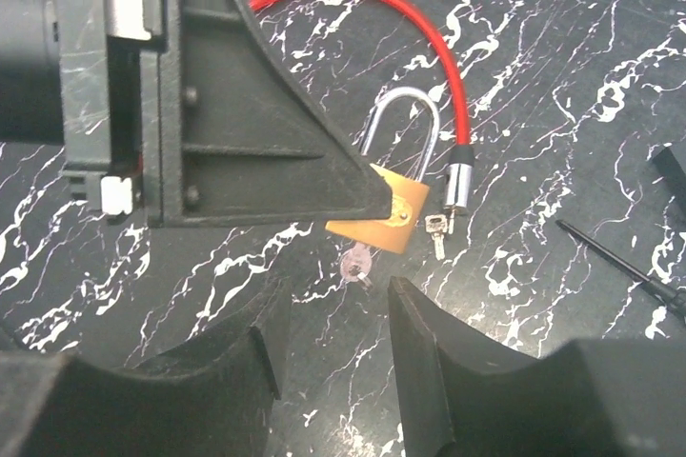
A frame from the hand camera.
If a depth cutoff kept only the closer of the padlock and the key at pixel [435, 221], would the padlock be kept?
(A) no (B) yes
(B)
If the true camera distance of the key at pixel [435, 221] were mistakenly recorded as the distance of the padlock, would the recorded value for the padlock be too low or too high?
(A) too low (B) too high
(B)
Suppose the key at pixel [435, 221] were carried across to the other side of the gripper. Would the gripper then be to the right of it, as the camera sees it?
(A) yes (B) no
(A)
